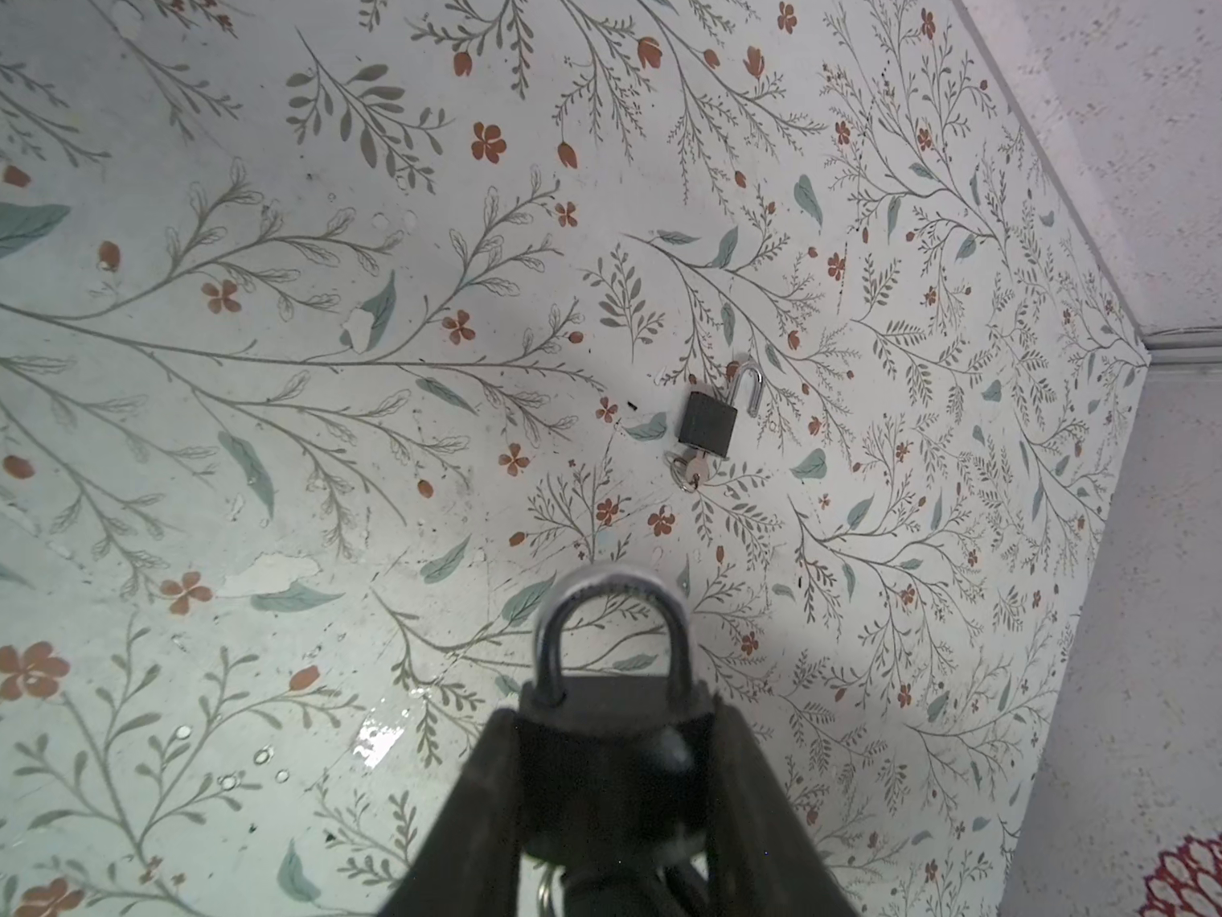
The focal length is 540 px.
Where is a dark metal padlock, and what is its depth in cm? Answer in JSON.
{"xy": [613, 734], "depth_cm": 8.5}
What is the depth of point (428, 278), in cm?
23.6
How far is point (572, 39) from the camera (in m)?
0.262
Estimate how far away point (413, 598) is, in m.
0.240
